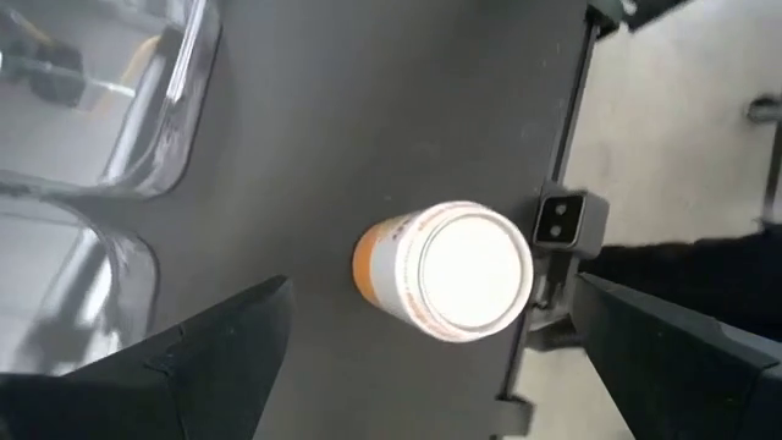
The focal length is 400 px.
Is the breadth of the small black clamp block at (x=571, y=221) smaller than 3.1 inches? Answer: Yes.
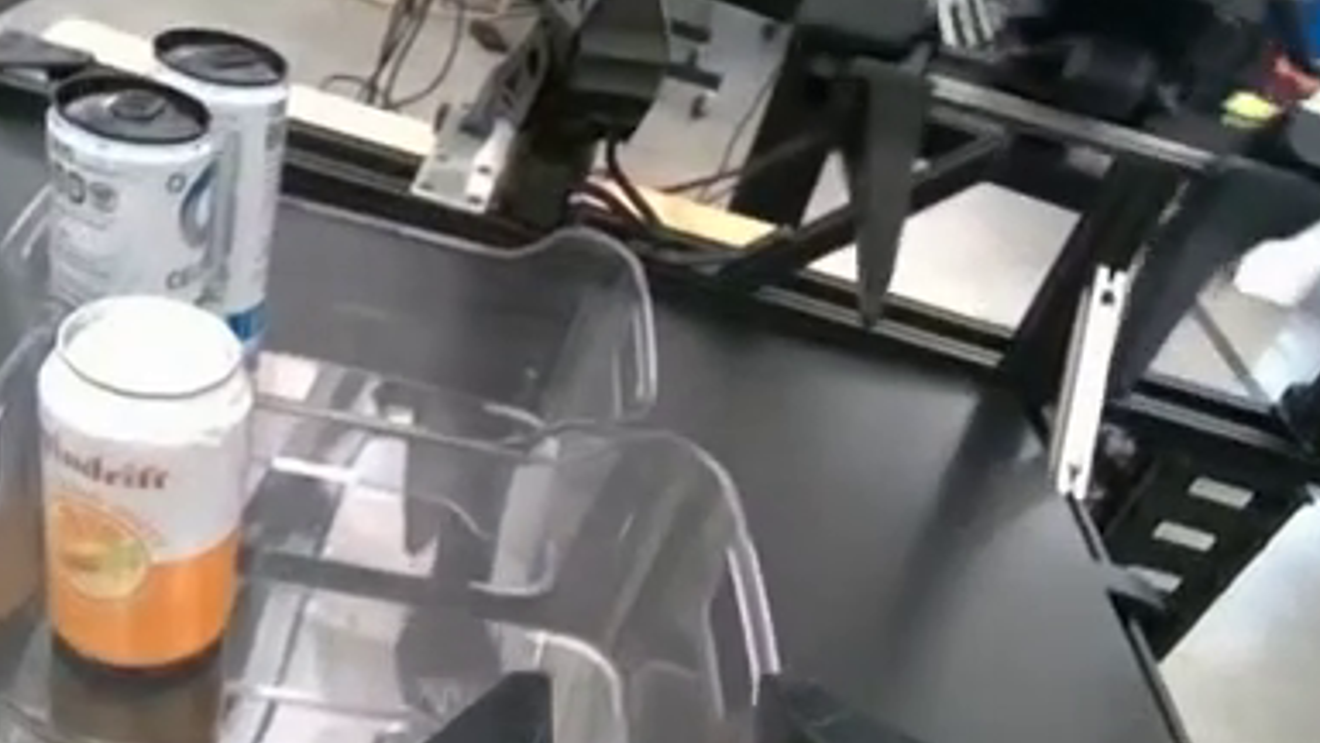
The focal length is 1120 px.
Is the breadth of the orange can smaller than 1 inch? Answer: No.
